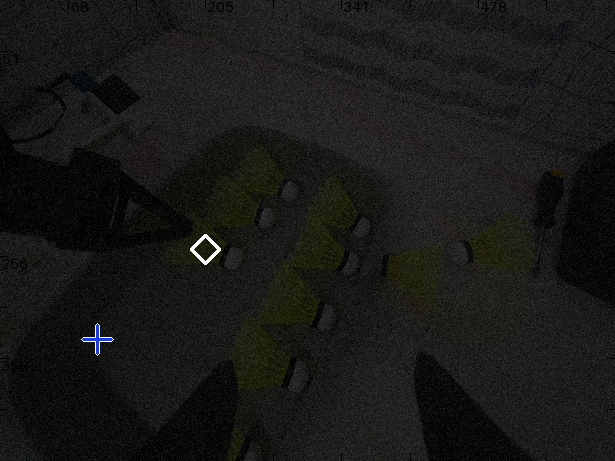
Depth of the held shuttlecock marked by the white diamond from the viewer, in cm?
29.8 cm.
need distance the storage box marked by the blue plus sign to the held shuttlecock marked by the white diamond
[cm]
Estimated: 14.1 cm.
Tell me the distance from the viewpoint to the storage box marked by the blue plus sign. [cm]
That's 29.3 cm.
